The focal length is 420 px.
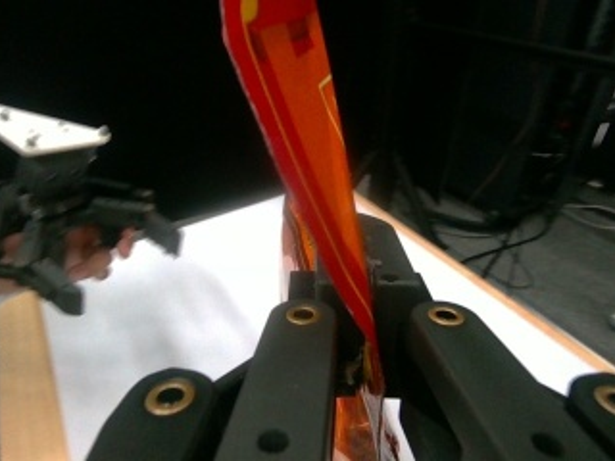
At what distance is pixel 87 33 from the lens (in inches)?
37.71

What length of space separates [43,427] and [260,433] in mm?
487

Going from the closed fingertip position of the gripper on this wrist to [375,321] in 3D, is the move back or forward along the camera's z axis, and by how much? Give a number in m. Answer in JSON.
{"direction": "back", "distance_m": 0.034}

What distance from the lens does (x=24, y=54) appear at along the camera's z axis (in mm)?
901

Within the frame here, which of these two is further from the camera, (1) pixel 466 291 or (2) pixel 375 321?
(1) pixel 466 291

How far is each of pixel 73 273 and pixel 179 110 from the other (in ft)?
3.00

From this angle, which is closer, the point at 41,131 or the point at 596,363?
the point at 41,131

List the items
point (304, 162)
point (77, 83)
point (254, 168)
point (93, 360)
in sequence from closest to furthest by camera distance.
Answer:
point (304, 162)
point (93, 360)
point (77, 83)
point (254, 168)

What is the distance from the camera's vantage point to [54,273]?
0.27 m

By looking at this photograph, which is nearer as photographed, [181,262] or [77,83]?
[181,262]

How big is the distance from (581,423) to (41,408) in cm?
52.3

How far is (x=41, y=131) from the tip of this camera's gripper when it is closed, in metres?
0.28

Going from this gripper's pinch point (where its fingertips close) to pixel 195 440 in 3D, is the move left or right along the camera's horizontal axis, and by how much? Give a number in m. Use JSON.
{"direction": "left", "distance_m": 0.023}

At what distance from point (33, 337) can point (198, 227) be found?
10.51 inches

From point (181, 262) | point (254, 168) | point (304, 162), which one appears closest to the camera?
point (304, 162)

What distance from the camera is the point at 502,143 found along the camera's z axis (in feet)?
4.92

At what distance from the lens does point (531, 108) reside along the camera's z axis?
4.555ft

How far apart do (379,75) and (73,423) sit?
58.62 inches

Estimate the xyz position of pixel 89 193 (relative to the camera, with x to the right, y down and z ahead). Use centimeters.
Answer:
(-18.0, -3.1, 34.3)

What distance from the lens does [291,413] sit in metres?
0.05

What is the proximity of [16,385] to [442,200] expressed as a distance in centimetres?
164.4

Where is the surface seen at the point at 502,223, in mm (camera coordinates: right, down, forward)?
(834, -29, 1780)

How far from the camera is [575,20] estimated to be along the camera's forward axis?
1351mm

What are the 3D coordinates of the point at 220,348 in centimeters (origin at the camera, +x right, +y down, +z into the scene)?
(-10.0, 13.5, 47.7)

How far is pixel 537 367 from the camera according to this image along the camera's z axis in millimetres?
456

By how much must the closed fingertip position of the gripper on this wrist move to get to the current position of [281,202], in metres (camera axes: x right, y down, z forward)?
(-0.055, -0.056, 0.626)

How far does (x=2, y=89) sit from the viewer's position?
905 mm
